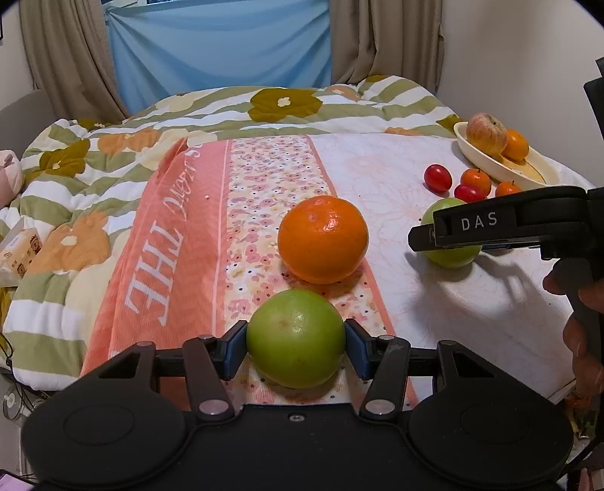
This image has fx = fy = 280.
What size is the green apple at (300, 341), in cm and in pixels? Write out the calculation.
True size ≈ 4.8 cm
Edge pixels: (258, 308), (336, 369)
Size in pixels = √((336 - 258)² + (369 - 308)²) = 99 px
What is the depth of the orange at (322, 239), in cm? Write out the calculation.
True size ≈ 6.0 cm
Edge pixels: (284, 263), (362, 216)
Size in pixels = √((362 - 284)² + (263 - 216)²) = 91 px
Depth = focal length · true size / size in pixels = 280 · 6.0 / 91 = 18.5 cm
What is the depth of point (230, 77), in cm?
122.7
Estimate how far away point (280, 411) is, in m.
0.061
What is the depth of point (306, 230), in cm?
17.4
